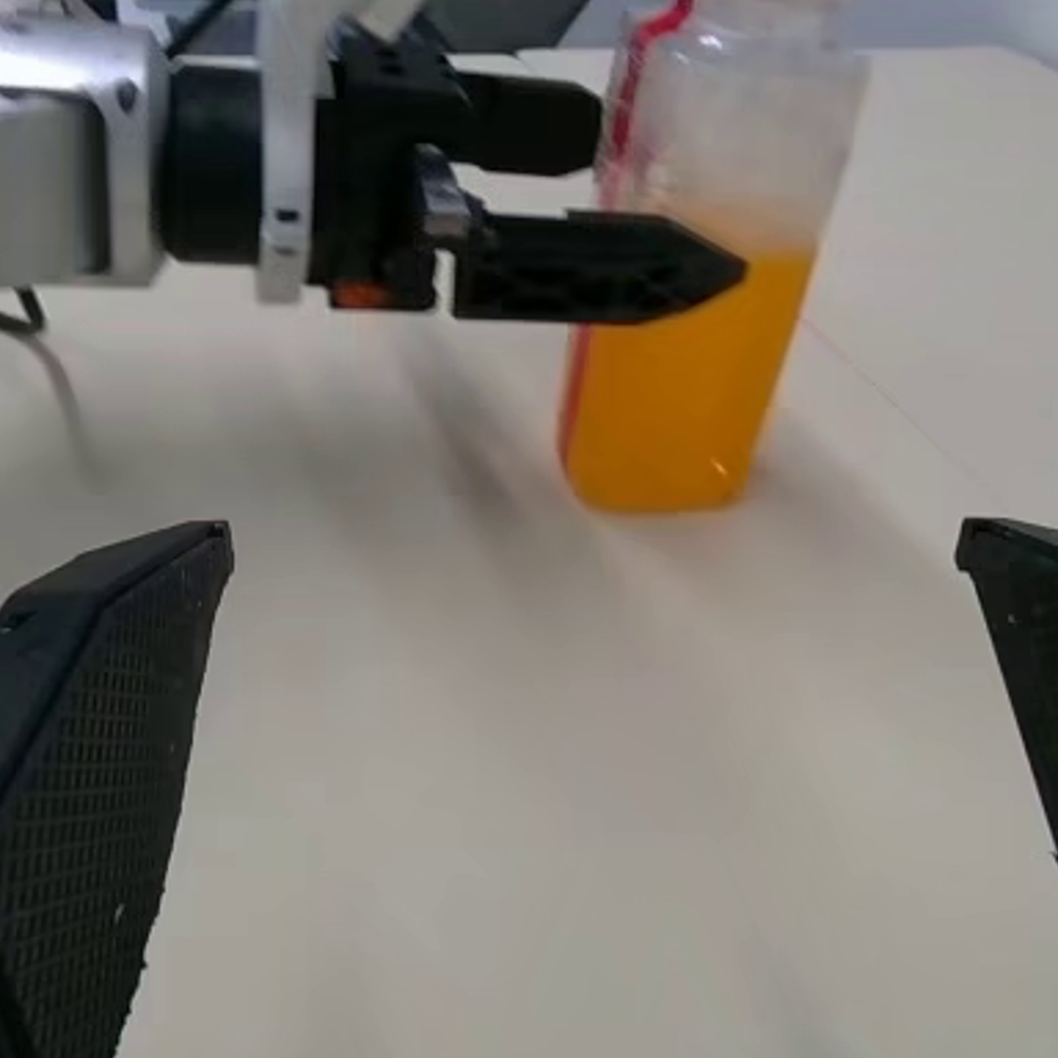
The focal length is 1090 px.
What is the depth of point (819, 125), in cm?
26.7
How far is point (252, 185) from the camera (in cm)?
25.7
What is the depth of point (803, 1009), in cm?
20.3
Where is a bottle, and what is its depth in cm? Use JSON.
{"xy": [737, 95], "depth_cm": 25.4}
